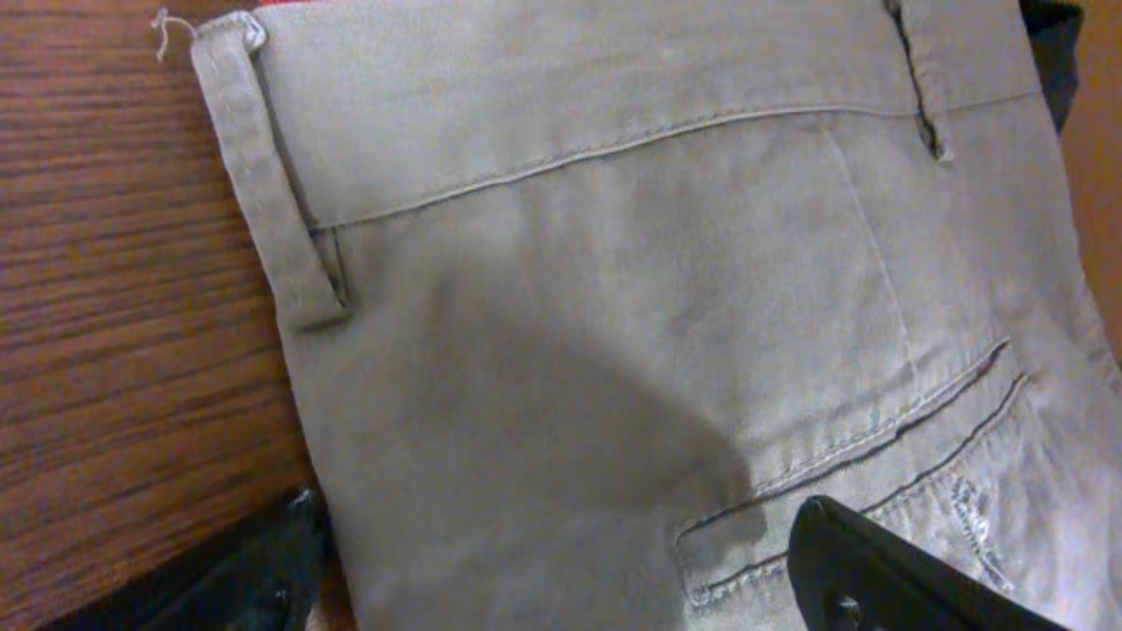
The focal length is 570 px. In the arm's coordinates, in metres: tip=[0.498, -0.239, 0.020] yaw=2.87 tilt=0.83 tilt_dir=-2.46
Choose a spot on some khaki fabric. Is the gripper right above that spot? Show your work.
Khaki fabric: pixel (679, 286)
Where the gripper would land: (519, 513)
Error right in the image ≈ 0.033 m
Error up in the image ≈ 0.046 m
Image right, in the arm's axes = (cos(yaw), sin(yaw)) = (cos(2.87), sin(2.87)) = (-0.963, 0.268)
Image up, in the arm's axes = (-sin(yaw), cos(yaw)) = (-0.268, -0.963)
Move = error right * image right + error up * image up = 0.033 * (-0.963, 0.268) + 0.046 * (-0.268, -0.963) = (-0.044, -0.035) m
New position = tip + move = (0.498, -0.239) + (-0.044, -0.035) = (0.454, -0.274) m
Length of the move = sqrt((-0.044)^2 + (-0.035)^2) = 0.056 m
Lined up (within 0.02 m)? 0.056 >= 0.02, so no
